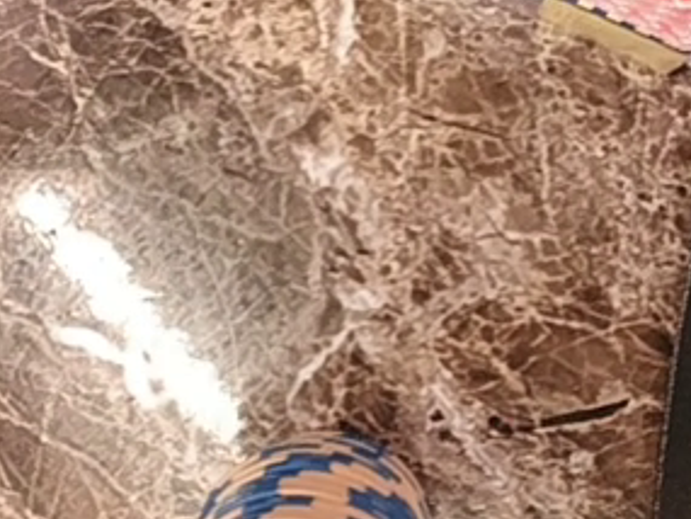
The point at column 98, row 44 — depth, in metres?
0.154 metres
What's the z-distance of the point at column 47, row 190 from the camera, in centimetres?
15.7 centimetres
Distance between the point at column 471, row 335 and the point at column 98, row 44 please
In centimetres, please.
9.0 centimetres
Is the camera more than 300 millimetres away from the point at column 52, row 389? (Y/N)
N
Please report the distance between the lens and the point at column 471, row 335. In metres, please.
0.150 metres
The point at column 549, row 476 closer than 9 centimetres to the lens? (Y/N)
N
